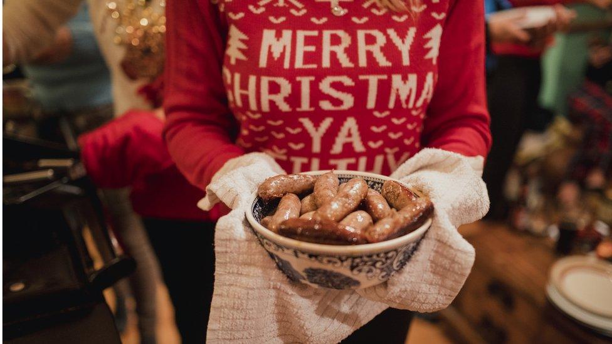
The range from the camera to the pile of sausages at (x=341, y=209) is 57cm.
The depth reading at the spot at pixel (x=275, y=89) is 71cm.
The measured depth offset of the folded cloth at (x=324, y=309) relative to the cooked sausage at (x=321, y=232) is 12cm.
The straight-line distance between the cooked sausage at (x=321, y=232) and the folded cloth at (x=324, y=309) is 17cm.
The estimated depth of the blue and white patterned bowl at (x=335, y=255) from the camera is 53cm.
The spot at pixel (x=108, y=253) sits 78cm from the camera.
